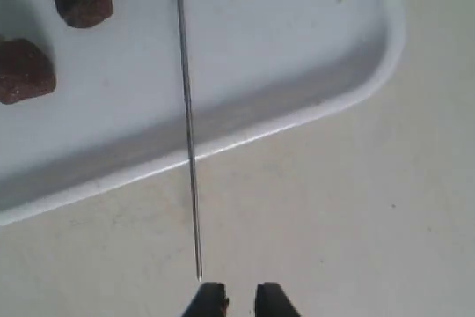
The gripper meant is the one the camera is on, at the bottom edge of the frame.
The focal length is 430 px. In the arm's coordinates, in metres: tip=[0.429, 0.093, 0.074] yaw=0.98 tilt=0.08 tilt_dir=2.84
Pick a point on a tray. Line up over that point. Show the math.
Tray: pixel (277, 65)
Going straight down, the gripper lands at: (240, 212)
Gap right in the picture ~ 0.014 m
Gap up in the picture ~ 0.067 m
Picture right, in the arm's axes = (cos(yaw), sin(yaw)) = (cos(0.98), sin(0.98)) = (0.557, 0.830)
Picture up, in the arm's axes = (-sin(yaw), cos(yaw)) = (-0.830, 0.557)
Move = gap right * picture right + gap up * picture up = 0.014 * (0.557, 0.830) + 0.067 * (-0.830, 0.557) = (-0.048, 0.049) m
New position = tip + move = (0.429, 0.093) + (-0.048, 0.049) = (0.381, 0.142) m
Length of the move = sqrt((-0.048)**2 + 0.049**2) = 0.069 m
Lined up before moving (within 0.02 m)? 0.069 >= 0.02, so no
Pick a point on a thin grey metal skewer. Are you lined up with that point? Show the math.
Thin grey metal skewer: pixel (197, 239)
Going straight down, the gripper lands at: (240, 212)
Gap right in the picture ~ -0.021 m
Gap up in the picture ~ -0.014 m
Picture right, in the arm's axes = (cos(yaw), sin(yaw)) = (cos(0.98), sin(0.98)) = (0.557, 0.830)
Picture up, in the arm's axes = (-sin(yaw), cos(yaw)) = (-0.830, 0.557)
Move = gap right * picture right + gap up * picture up = -0.021 * (0.557, 0.830) + (-0.014) * (-0.830, 0.557) = (0.000, -0.025) m
New position = tip + move = (0.429, 0.093) + (0.000, -0.025) = (0.429, 0.068) m
Length of the move = sqrt(0.000**2 + (-0.025)**2) = 0.025 m
Lined up (within 0.02 m)? 0.025 >= 0.02, so no
